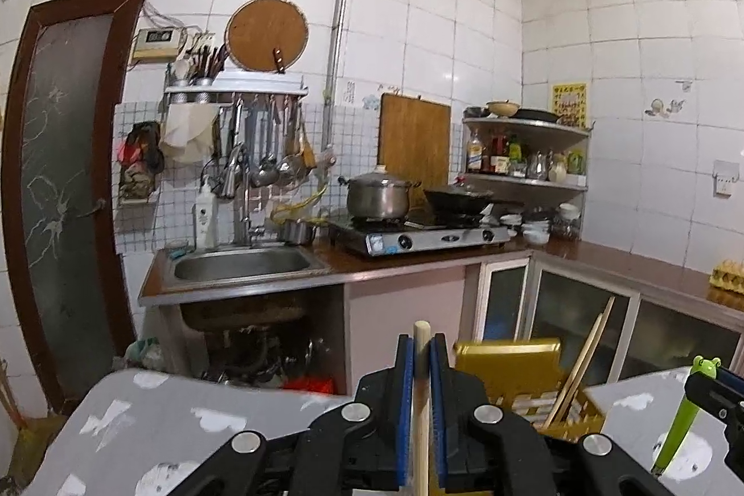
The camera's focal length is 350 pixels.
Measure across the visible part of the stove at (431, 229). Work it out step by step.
Physical size ≈ 67.5 cm
Edge pixels: (330, 239), (488, 224)
Apparent size = √((488 − 330)² + (239 − 224)²) = 159 px
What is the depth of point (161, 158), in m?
0.995
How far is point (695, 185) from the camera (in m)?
1.337
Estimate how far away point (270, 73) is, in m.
1.224
